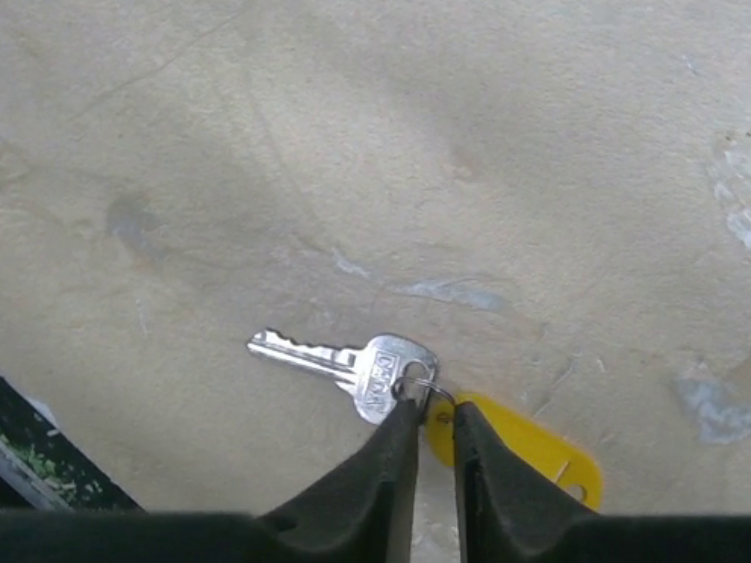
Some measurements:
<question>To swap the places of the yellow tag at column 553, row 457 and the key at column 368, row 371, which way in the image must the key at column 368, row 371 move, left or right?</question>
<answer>right</answer>
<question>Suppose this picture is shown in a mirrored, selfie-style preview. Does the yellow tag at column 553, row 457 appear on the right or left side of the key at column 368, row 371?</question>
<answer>left</answer>
